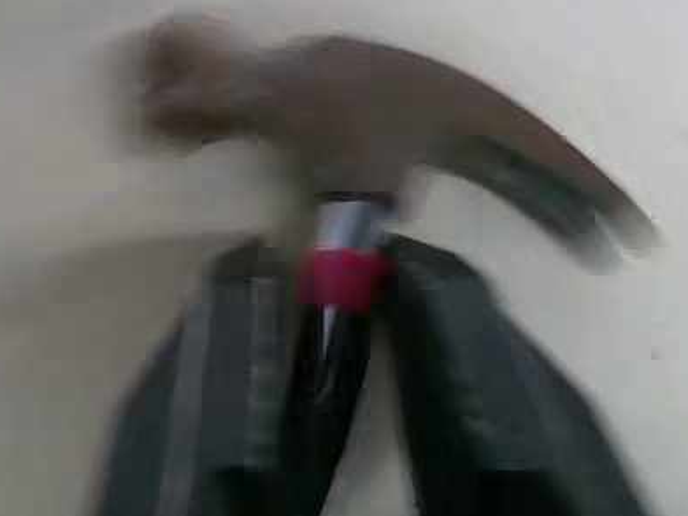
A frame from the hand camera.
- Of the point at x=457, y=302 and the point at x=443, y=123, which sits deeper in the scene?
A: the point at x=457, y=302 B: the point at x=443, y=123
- B
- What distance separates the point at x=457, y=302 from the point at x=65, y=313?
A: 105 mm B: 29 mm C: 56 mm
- C
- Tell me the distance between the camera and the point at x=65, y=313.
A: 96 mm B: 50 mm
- A
